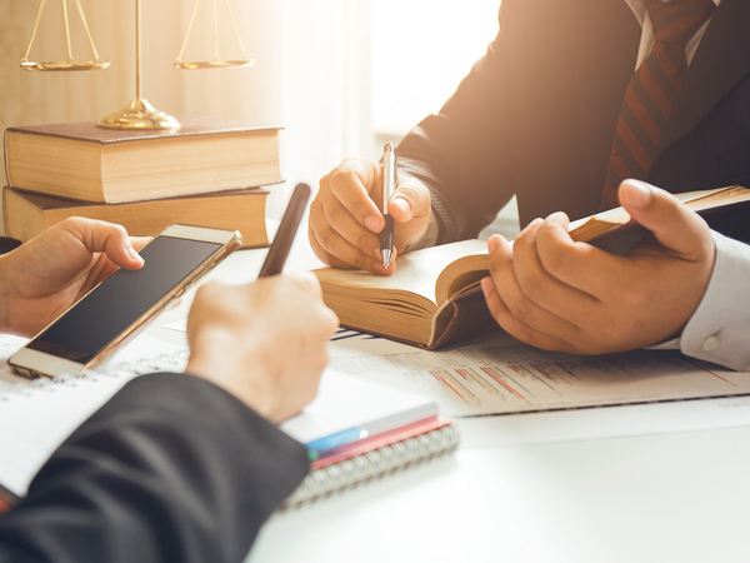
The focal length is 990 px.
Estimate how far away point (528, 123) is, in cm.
93.8
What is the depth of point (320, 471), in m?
0.46
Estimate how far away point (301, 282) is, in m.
0.50
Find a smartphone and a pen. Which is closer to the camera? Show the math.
Smartphone: pixel (125, 303), depth ≈ 59.1 cm
Pen: pixel (385, 198), depth ≈ 74.1 cm
Depths: 59.1 < 74.1
Closer: smartphone
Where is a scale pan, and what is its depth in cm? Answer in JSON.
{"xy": [63, 65], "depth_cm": 86.2}
